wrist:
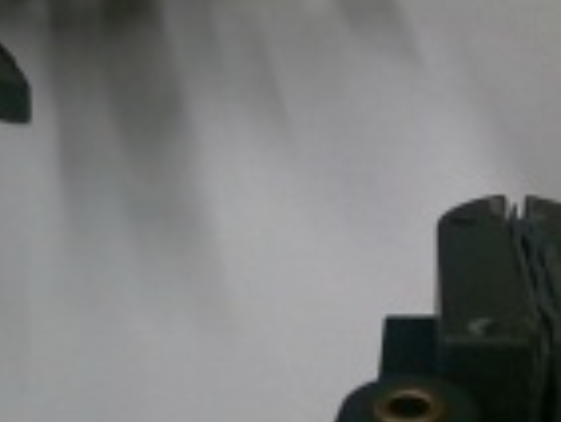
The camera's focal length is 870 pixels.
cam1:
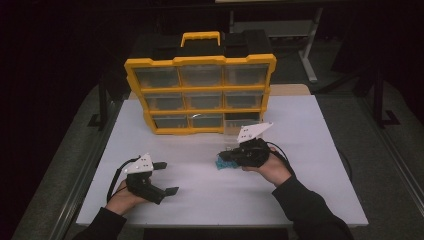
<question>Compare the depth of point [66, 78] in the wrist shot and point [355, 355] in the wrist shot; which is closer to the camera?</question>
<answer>Point [355, 355] in the wrist shot.</answer>
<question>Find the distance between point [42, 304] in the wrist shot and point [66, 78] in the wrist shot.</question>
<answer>9.6 cm.</answer>
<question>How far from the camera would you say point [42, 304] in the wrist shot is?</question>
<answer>26.0 cm.</answer>
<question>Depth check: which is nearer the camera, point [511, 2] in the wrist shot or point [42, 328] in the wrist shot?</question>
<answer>Point [42, 328] in the wrist shot.</answer>
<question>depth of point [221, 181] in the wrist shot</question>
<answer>27.5 cm.</answer>
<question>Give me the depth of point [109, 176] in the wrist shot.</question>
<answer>28.6 cm.</answer>
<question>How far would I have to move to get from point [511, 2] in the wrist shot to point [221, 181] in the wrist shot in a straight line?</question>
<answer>12.2 cm.</answer>
